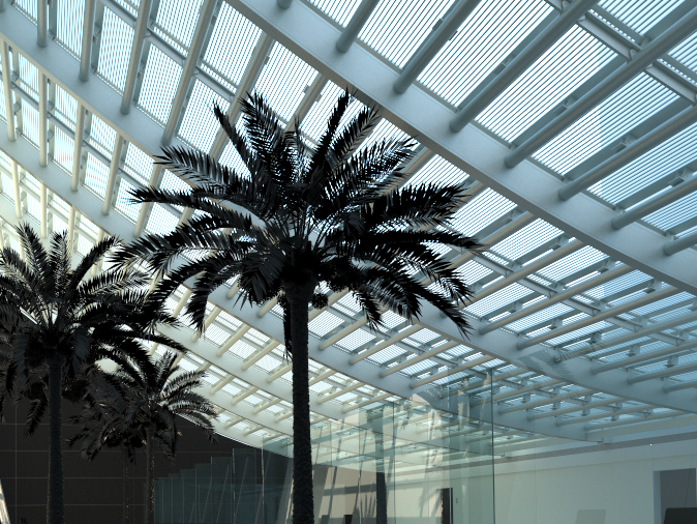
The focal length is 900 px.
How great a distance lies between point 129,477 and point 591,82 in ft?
109

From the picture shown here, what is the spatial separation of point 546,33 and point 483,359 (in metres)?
11.3

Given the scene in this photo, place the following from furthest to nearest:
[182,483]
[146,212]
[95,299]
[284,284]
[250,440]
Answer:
[250,440] > [182,483] > [146,212] > [95,299] > [284,284]

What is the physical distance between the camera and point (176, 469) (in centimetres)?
4109

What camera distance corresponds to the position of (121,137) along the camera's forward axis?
1964cm

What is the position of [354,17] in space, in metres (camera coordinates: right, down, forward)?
(0.05, -3.06, 12.76)

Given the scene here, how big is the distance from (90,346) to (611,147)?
9903 mm

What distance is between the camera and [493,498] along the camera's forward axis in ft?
30.8

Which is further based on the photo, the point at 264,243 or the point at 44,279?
the point at 44,279

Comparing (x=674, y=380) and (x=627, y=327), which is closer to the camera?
(x=674, y=380)

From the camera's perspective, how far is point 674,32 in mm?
10558

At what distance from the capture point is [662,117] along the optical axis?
12337 millimetres

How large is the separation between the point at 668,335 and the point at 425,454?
467 centimetres

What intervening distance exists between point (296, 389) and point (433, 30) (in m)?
4.99

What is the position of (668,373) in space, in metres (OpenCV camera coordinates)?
(2.45, 0.85, 7.05)

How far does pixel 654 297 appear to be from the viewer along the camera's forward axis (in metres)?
15.9

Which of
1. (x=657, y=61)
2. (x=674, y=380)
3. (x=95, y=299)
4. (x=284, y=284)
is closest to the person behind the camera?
(x=674, y=380)

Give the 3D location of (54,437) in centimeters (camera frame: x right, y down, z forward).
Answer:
(-559, 323, 1665)

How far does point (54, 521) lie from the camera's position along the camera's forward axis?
637 inches

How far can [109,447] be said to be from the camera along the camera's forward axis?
3752cm

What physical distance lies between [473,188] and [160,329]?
688 inches

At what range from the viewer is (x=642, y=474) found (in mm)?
7156

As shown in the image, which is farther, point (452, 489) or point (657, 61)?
point (657, 61)
